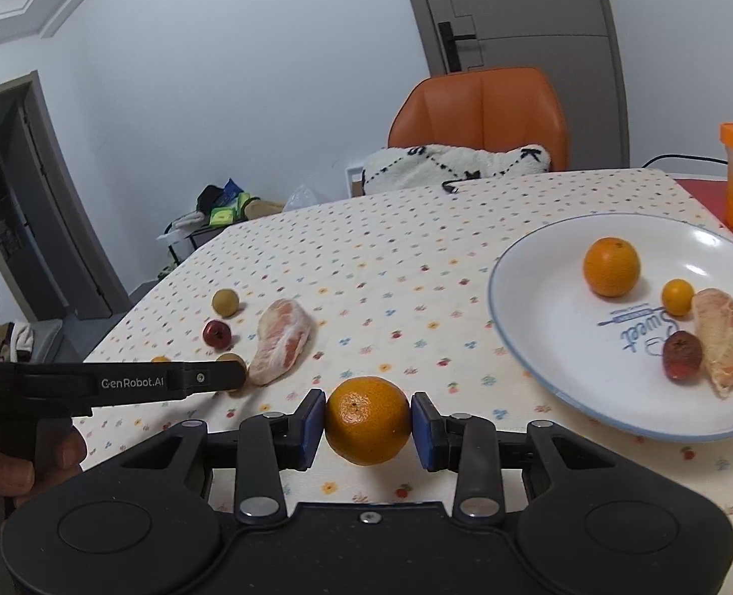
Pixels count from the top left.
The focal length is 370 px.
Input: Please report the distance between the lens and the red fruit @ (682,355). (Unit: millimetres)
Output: Roughly 136 millimetres
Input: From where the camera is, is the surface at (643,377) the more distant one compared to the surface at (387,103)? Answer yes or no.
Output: No
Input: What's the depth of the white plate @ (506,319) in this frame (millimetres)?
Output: Roughly 185 millimetres
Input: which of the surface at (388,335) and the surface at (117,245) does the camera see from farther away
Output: The surface at (117,245)
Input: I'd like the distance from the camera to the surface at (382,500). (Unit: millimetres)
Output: Roughly 153 millimetres
